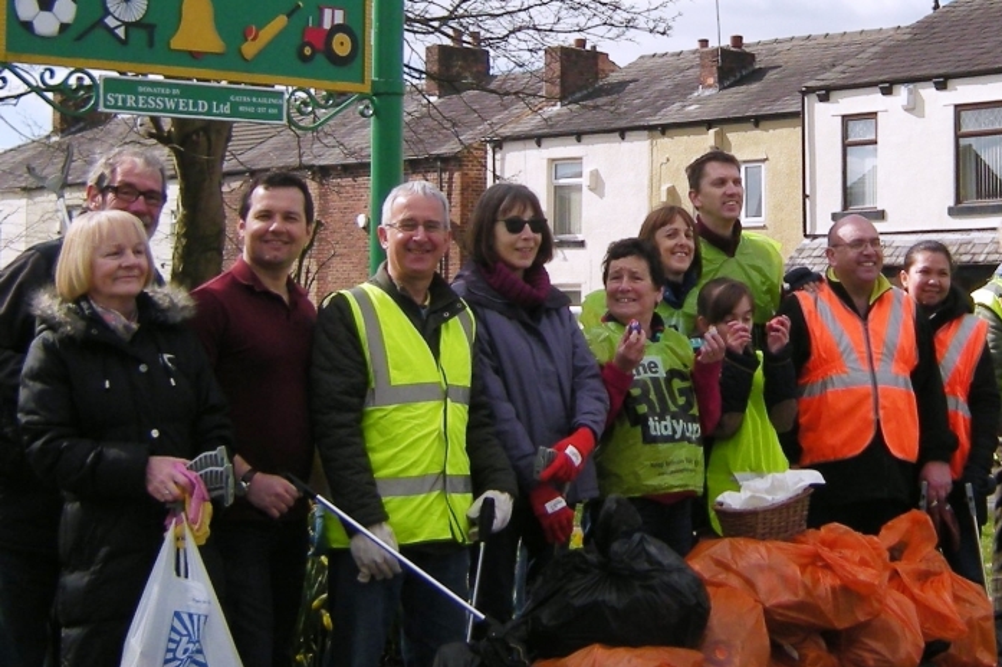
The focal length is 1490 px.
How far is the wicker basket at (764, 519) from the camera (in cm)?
510.5
